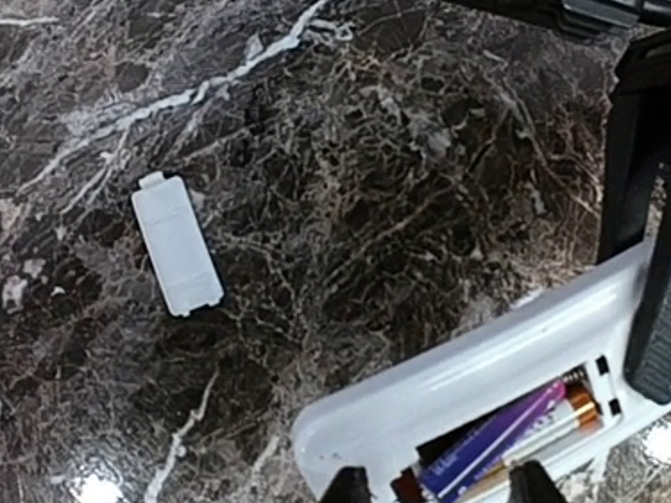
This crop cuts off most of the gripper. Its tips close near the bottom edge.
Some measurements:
**What is the lateral distance, with direction, from the gripper tips to the purple battery? Tell me briefly.**
0.9 cm to the right, approximately.

**Along the gripper's pointing direction, how far is the fingertip plane from the purple battery? Tell me briefly.**
The purple battery: 3.2 cm.

